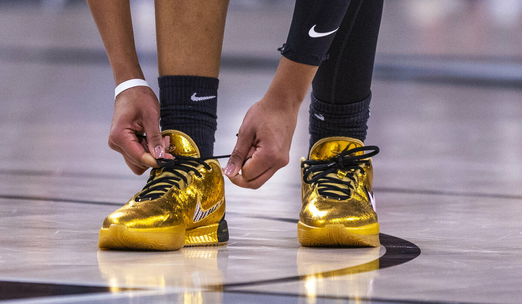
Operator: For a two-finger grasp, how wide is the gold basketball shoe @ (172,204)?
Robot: Roughly 0.4 feet
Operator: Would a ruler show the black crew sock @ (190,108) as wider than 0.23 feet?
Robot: Yes
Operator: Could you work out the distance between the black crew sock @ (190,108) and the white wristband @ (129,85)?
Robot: Roughly 0.3 feet
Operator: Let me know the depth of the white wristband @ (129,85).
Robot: Roughly 5.0 feet
